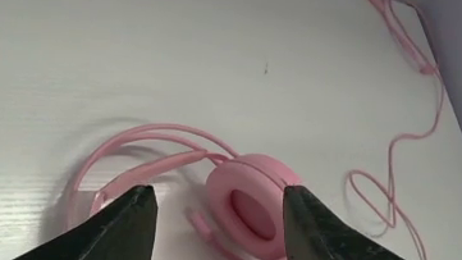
is the headphones near column 241, row 215 left of the jaws
A. Yes
B. No
Answer: B
How far forward of the tool tip is the headphones near column 241, row 215, along the tool axis?
A. 14.4 centimeters
B. 26.3 centimeters
C. 7.9 centimeters
Answer: A
